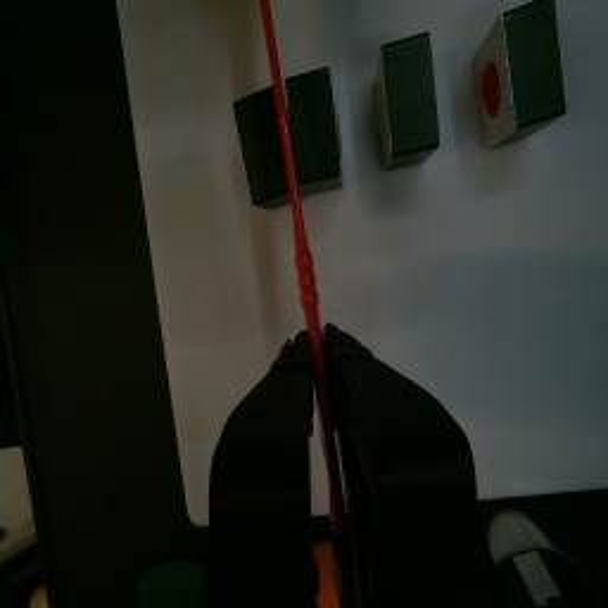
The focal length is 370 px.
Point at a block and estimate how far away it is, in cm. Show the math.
Pixel: (518, 65)
Endpoints: (476, 77), (562, 68)
Apparent size = √((562 − 476)² + (77 − 68)²) = 86 px
True size ≈ 3.5 cm
Distance from the camera = focal length × true size / apparent size = 370 × 3.5 / 86 = 15.1 cm
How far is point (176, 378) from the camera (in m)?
0.207
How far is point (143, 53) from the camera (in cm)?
19.2
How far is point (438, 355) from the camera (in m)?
0.190
